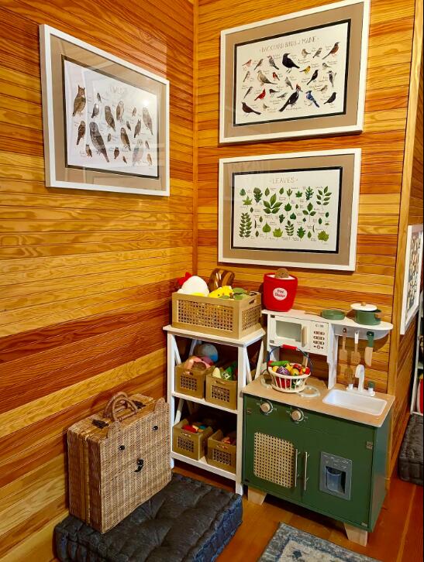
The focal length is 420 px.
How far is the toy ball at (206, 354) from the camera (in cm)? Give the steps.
Edges: (194, 348), (218, 359)
Actual span ~ 14.8 cm
Apparent span = sqrt((218 - 194)**2 + (359 - 348)**2) = 26 px
Depth = focal length * actual span / apparent span = 420 * 14.8 / 26 = 239.1 cm
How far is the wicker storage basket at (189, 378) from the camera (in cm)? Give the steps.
Edges: (197, 363), (197, 398)
Actual span ~ 18.8 cm
Apparent span = 398 - 363 = 35 px
Depth = focal length * actual span / apparent span = 420 * 18.8 / 35 = 225.6 cm
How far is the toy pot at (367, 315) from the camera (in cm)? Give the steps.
Edges: (351, 310), (380, 310)
Actual span ~ 13.5 cm
Apparent span = 380 - 351 = 29 px
Depth = focal length * actual span / apparent span = 420 * 13.5 / 29 = 195.5 cm
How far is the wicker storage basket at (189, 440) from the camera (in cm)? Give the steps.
Edges: (172, 432), (206, 444)
Actual span ~ 19.4 cm
Apparent span = sqrt((206 - 172)**2 + (444 - 432)**2) = 36 px
Depth = focal length * actual span / apparent span = 420 * 19.4 / 36 = 226.3 cm
